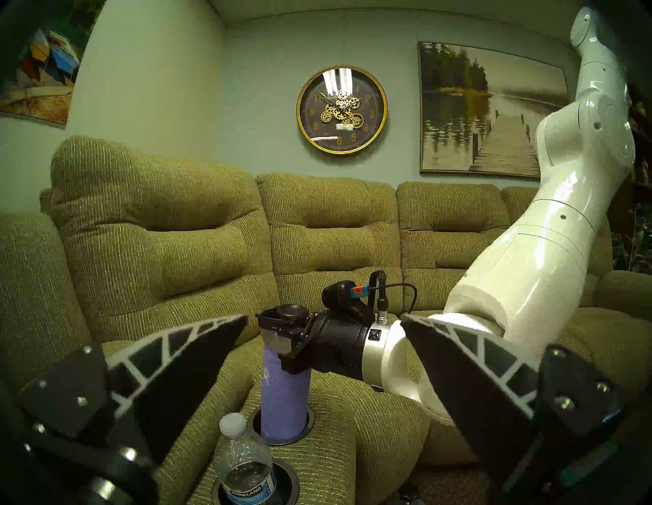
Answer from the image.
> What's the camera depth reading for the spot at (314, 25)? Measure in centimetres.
157.8 cm.
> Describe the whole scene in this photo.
A white robot arm reaches in front of a green sectional sofa, with its black gripper at the top of a purple bottle in a cup holder. A clear plastic bottle with a white cap sits in another cup holder nearby. A round clock and framed pictures hang on the walls behind, and two dark gripper fingers frame the view.
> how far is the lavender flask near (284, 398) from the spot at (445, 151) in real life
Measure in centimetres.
173.7 cm.
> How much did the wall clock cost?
The photo can't show what the clock cost, so I can't tell.
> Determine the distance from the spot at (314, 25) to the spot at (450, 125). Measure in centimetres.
123.0 cm.
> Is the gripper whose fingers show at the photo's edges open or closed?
It is open.
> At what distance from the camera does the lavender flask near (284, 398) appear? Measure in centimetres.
33.8 cm.
